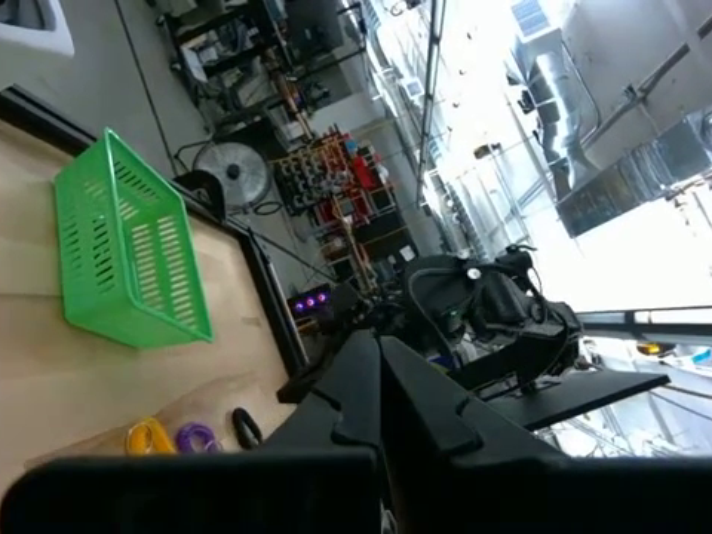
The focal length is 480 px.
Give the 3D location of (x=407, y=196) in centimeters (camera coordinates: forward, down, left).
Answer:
(400.1, -58.1, -41.7)

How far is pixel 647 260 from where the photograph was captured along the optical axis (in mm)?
3006

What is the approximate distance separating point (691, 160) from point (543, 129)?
4.401 feet

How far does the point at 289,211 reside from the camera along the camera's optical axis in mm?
3516

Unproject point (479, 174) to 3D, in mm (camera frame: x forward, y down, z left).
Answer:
(3918, -747, -993)

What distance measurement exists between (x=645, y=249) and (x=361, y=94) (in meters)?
2.32

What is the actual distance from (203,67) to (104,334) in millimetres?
3481

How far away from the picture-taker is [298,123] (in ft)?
11.20

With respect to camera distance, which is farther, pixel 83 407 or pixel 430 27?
pixel 430 27

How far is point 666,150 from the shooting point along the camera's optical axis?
2.36 meters

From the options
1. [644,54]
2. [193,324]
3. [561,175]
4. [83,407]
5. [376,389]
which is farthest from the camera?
[561,175]

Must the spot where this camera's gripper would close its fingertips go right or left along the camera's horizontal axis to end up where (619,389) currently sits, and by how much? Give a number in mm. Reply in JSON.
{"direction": "right", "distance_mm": 609}

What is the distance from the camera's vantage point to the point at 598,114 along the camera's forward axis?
118.49 inches

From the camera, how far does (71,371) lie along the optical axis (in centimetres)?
26.3

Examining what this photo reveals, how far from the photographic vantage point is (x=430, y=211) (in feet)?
13.15

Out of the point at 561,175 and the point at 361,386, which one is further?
the point at 561,175

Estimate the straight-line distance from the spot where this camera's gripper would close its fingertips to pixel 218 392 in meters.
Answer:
0.42

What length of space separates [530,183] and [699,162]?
1.59 m

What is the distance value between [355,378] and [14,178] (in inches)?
11.97

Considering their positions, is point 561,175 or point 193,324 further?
point 561,175

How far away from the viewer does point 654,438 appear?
3.51m

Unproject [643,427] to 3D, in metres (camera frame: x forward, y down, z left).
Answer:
(3.546, 1.176, -2.092)

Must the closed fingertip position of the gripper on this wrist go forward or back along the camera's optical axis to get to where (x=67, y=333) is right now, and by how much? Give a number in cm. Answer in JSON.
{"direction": "forward", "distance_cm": 16.3}

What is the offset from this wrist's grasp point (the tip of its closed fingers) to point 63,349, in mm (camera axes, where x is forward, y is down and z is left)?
(153, 26, 171)

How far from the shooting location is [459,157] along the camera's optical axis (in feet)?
12.84

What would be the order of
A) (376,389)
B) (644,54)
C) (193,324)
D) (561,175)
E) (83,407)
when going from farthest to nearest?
(561,175) → (644,54) → (193,324) → (83,407) → (376,389)

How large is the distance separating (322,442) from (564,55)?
358.8 cm
